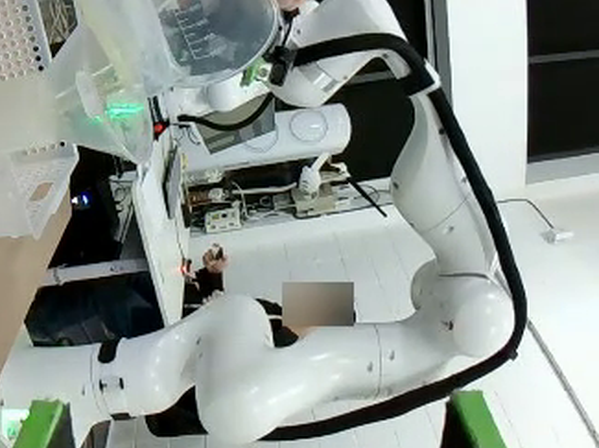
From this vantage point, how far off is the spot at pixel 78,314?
Somewhere near 2431 millimetres.
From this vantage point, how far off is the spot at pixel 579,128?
Somewhere near 5258 millimetres.
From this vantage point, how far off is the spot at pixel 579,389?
Somewhere near 3298 millimetres.
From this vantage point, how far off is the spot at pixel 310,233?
Somewhere near 4962 millimetres.
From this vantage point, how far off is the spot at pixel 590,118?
Somewhere near 5229 millimetres.
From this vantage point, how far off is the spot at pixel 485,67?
Somewhere near 4777 millimetres.
